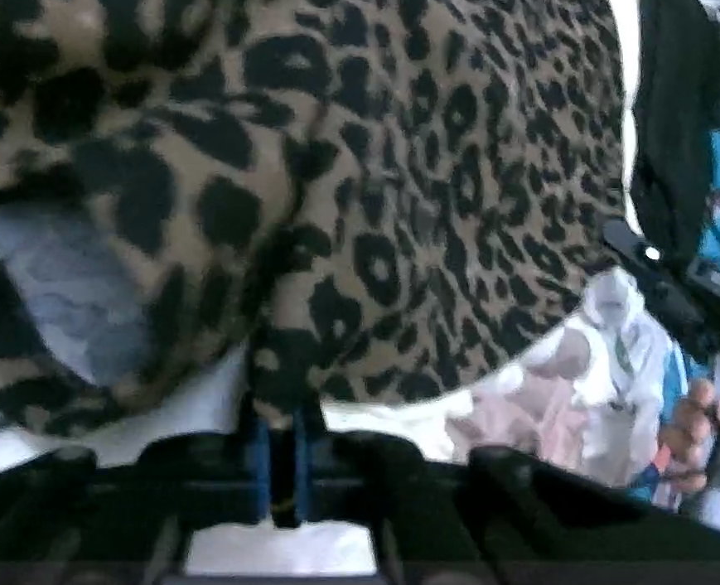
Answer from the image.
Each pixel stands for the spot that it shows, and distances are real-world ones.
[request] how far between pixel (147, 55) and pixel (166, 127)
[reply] 1.9 centimetres.
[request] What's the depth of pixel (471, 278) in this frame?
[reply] 26.8 centimetres.
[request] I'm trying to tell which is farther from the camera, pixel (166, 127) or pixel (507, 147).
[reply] Pixel (507, 147).
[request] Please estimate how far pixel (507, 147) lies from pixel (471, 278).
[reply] 6.1 centimetres.
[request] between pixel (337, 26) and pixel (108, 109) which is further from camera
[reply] Pixel (337, 26).
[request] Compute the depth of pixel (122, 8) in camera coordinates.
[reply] 11.9 centimetres.
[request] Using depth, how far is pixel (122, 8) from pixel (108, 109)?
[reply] 2.8 centimetres.
